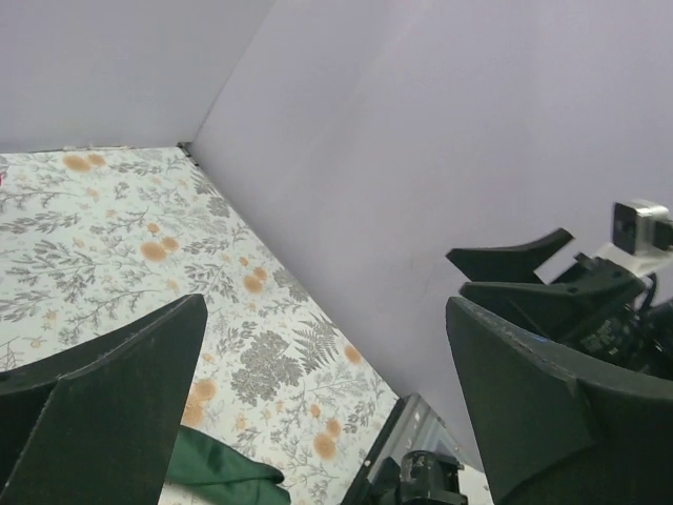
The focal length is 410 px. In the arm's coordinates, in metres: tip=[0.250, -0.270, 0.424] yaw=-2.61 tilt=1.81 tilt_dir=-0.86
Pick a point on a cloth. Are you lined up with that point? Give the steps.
Cloth: at (218, 473)
Where the gripper would land, going straight down: below the picture
Offset right in the picture ≈ 0.119 m
Offset up in the picture ≈ 0.138 m
Picture right, in the arm's axes = (cos(yaw), sin(yaw)) = (cos(-2.61), sin(-2.61)) = (-0.862, -0.507)
Picture up, in the arm's axes = (-sin(yaw), cos(yaw)) = (0.507, -0.862)
Move = offset right × picture right + offset up × picture up = 0.119 × (-0.862, -0.507) + 0.138 × (0.507, -0.862) = (-0.033, -0.179) m
Goal = tip + move = (0.250, -0.270) + (-0.033, -0.179) = (0.217, -0.449) m
Length of the move = √((-0.033)² + (-0.179)²) = 0.182 m
Lined up (within 0.02 m)? 0.182 ≥ 0.02, so no
